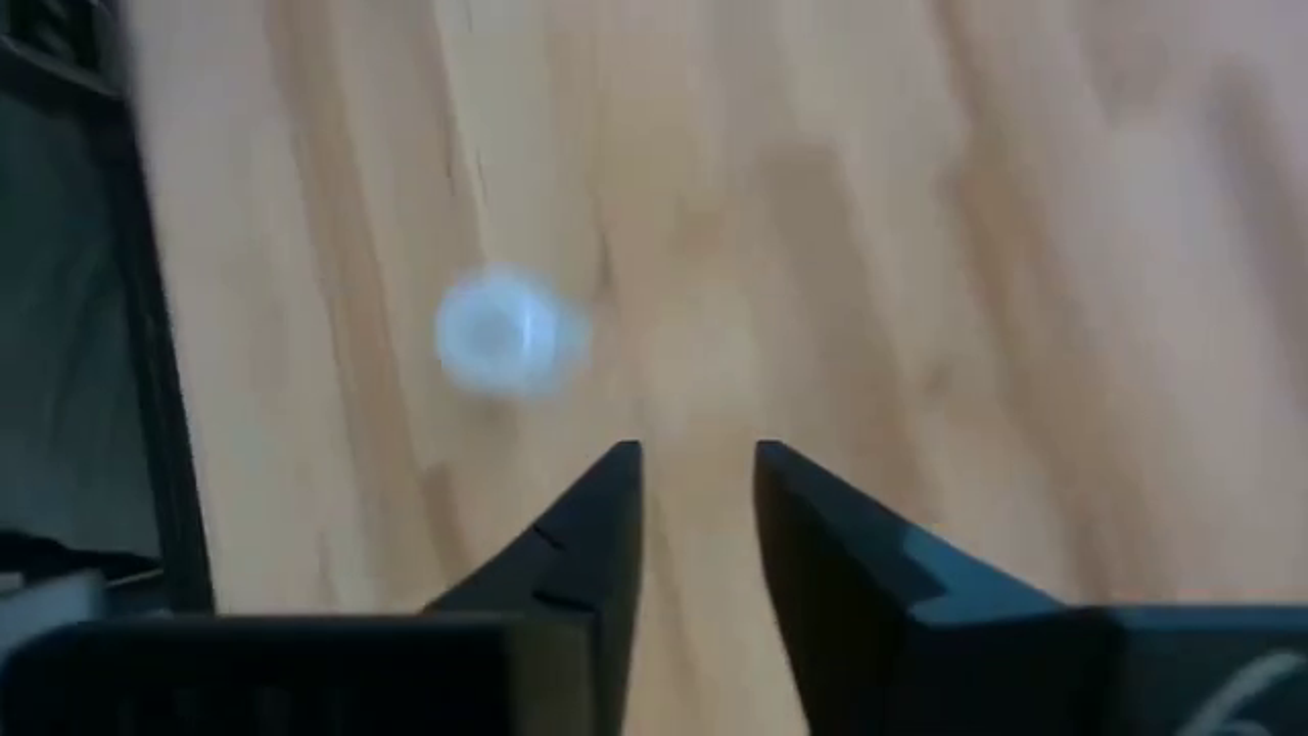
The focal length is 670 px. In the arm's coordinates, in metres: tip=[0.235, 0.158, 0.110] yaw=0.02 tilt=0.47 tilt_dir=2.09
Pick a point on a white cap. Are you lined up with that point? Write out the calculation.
White cap: at (511, 330)
Spot straight below the gripper: (767, 440)
Error right in the image ≈ -0.064 m
Error up in the image ≈ 0.032 m
Image right, in the arm's axes = (cos(yaw), sin(yaw)) = (cos(0.02), sin(0.02)) = (1.000, 0.020)
Image up, in the arm's axes = (-sin(yaw), cos(yaw)) = (-0.020, 1.000)
Move = error right · image right + error up · image up = -0.064 · (1.000, 0.020) + 0.032 · (-0.020, 1.000) = (-0.065, 0.031) m
Goal = tip + move = (0.235, 0.158) + (-0.065, 0.031) = (0.170, 0.189) m
Length of the move = √((-0.065)² + 0.031²) = 0.072 m
Lined up (within 0.02 m)? 0.072 ≥ 0.02, so no
